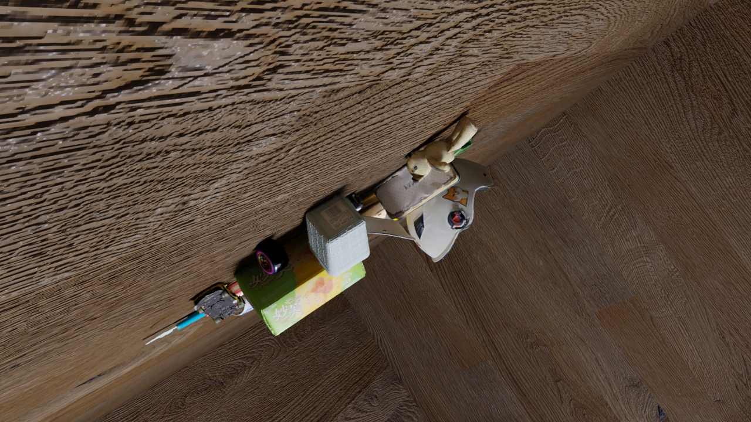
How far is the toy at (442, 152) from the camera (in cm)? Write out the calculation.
Endpoints: (411, 174), (477, 128)
Physical span ≈ 15.2 cm
Apparent span = √((477 - 411)² + (174 - 128)²) = 80 px
Focal length ≈ 540 px
Depth = focal length · physical span / apparent span = 540 · 15.2 / 80 = 102.6 cm
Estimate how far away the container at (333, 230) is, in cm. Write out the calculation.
Endpoints: (320, 205), (355, 265)
Physical span ≈ 12.4 cm
Apparent span = √((355 - 320)² + (265 - 205)²) = 69 px
Depth = focal length · physical span / apparent span = 540 · 12.4 / 69 = 97.0 cm
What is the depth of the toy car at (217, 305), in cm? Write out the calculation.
Endpoints: (207, 288), (239, 314)
Physical span ≈ 8.2 cm
Apparent span = √((239 - 207)² + (314 - 288)²) = 41 px
Depth = focal length · physical span / apparent span = 540 · 8.2 / 41 = 108.0 cm
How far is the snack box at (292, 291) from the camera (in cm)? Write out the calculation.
Endpoints: (266, 326), (362, 262)
Physical span ≈ 22.2 cm
Apparent span = √((362 - 266)² + (326 - 262)²) = 115 px
Depth = focal length · physical span / apparent span = 540 · 22.2 / 115 = 104.2 cm
